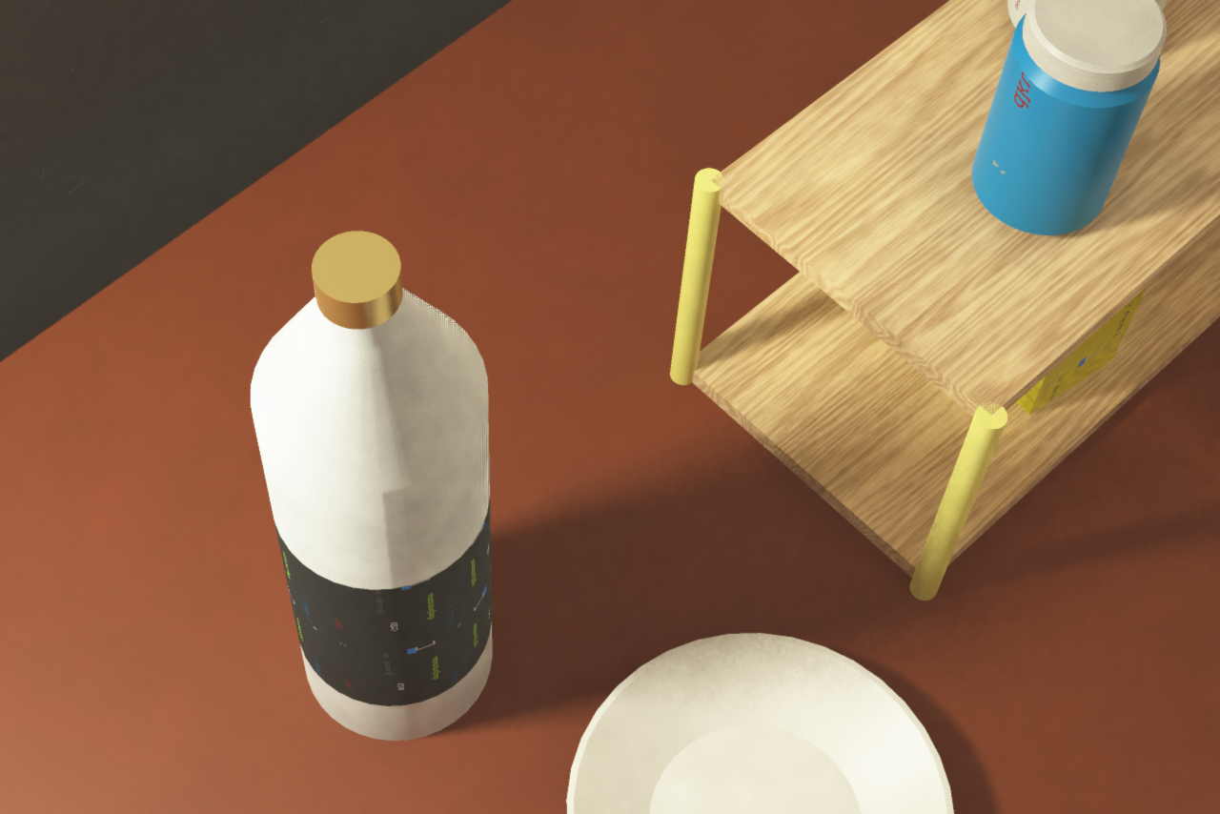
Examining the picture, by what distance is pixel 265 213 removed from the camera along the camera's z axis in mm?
1072

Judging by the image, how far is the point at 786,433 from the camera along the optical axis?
100.2cm

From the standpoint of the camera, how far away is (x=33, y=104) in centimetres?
101.8

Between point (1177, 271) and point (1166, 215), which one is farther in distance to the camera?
point (1177, 271)

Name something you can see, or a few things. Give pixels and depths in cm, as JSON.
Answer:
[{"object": "jar", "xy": [1067, 111], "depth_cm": 80.9}]

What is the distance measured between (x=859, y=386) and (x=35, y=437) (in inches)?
16.29

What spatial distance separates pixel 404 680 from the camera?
2.826 ft

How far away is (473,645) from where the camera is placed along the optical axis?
2.876ft

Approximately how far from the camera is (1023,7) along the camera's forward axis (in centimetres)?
92.8

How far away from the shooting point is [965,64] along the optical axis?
3.069 feet

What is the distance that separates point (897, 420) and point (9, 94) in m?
0.474

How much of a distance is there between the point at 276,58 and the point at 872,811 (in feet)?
1.805

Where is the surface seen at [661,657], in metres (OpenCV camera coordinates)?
(0.024, 0.115, 0.919)

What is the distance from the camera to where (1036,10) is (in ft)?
2.636

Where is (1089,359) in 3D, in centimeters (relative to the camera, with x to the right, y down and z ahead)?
(24.2, -2.4, 100.7)

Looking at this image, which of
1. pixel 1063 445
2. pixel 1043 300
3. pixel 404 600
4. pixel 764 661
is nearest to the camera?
pixel 404 600

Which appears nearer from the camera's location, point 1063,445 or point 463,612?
point 463,612

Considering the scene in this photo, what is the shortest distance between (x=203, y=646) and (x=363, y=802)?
0.359 feet
